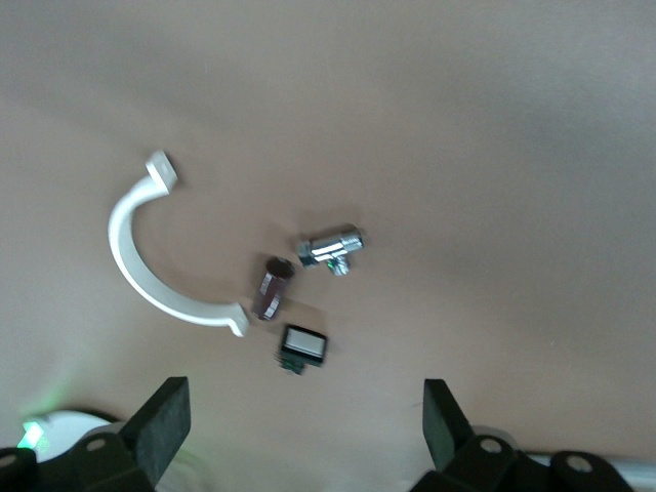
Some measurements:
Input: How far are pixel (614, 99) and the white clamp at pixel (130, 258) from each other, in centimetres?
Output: I'd say 43.2 cm.
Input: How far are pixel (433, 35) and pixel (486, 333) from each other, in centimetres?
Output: I'd say 29.7 cm.
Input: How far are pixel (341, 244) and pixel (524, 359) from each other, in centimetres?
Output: I'd say 25.5 cm.
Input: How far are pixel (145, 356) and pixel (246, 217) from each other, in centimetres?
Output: I'd say 25.5 cm.
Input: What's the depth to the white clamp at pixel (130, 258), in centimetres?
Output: Roughly 39.0 cm.
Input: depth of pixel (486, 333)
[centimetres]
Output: It's roughly 42.3 cm from the lens.
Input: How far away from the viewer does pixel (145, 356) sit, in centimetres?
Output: Pixel (145, 356) sits about 49.1 cm away.
